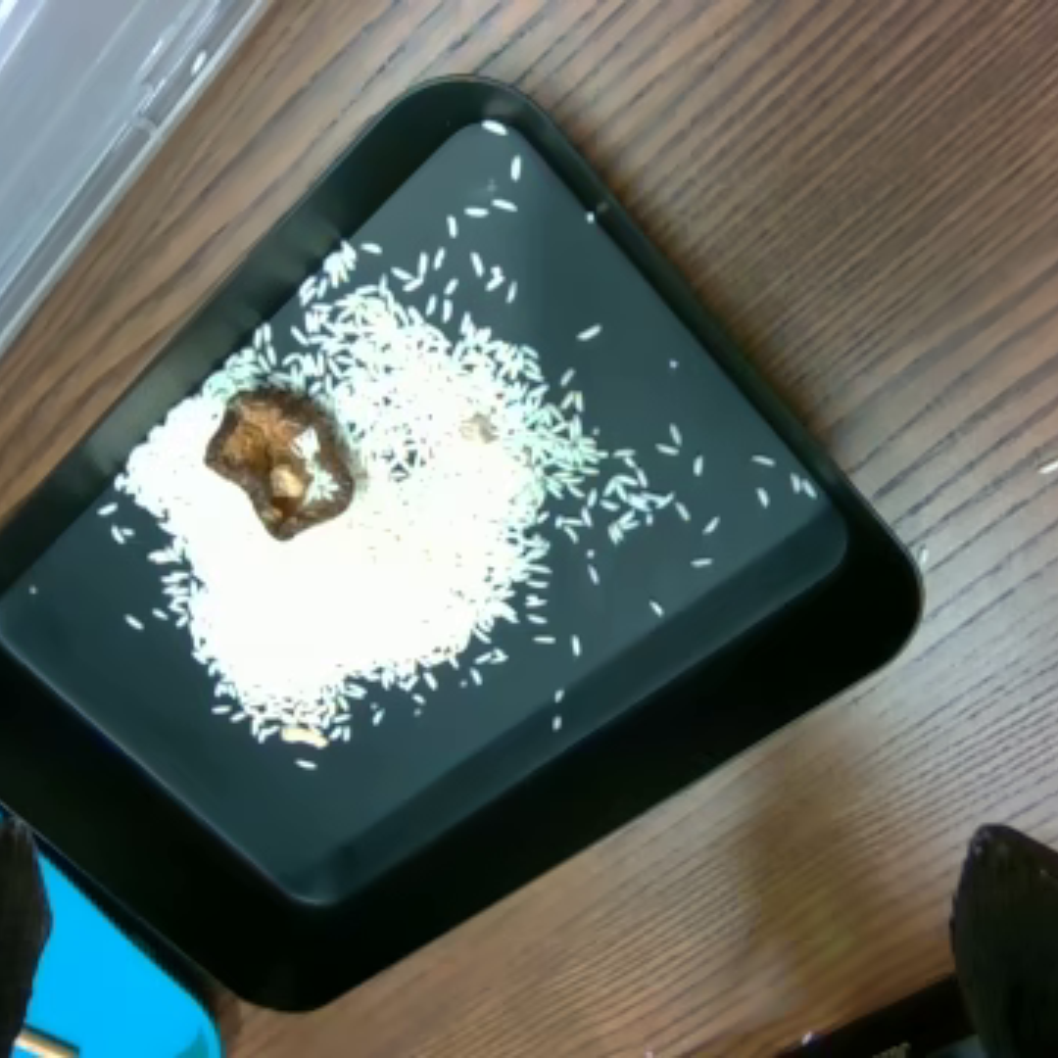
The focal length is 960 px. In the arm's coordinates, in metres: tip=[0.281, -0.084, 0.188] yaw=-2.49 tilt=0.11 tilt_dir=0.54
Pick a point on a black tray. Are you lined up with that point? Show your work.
Black tray: at (289, 891)
Going straight down, the gripper lands at: (569, 375)
Gap right in the picture ≈ -0.099 m
Gap up in the picture ≈ -0.204 m
Picture right, in the arm's axes = (cos(yaw), sin(yaw)) = (cos(-2.49), sin(-2.49)) = (-0.795, -0.606)
Picture up, in the arm's axes = (-sin(yaw), cos(yaw)) = (0.606, -0.795)
Move = gap right × picture right + gap up × picture up = -0.099 × (-0.795, -0.606) + (-0.204) × (0.606, -0.795) = (-0.045, 0.222) m
Target = tip + move = (0.281, -0.084) + (-0.045, 0.222) = (0.236, 0.138) m
Distance to move = √((-0.045)² + 0.222²) = 0.227 m
Lined up (within 0.02 m)? 0.227 ≥ 0.02, so no
